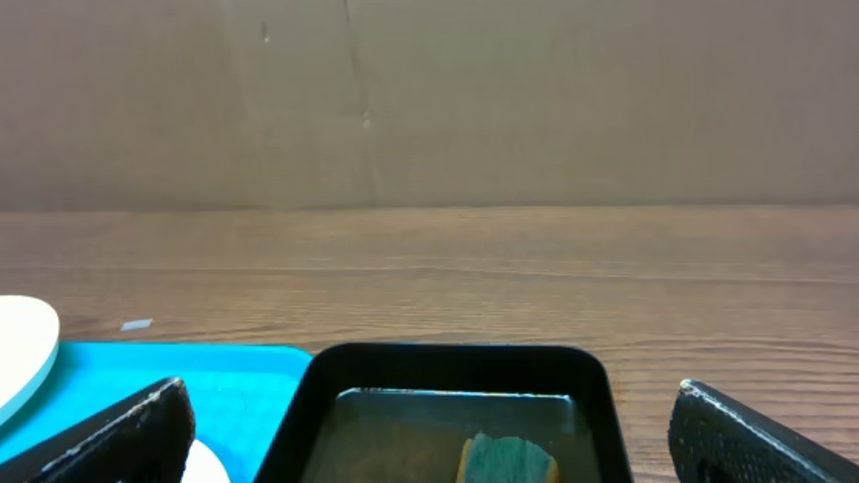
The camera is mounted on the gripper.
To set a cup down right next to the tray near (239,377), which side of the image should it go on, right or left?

Left

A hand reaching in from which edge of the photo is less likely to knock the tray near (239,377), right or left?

Right

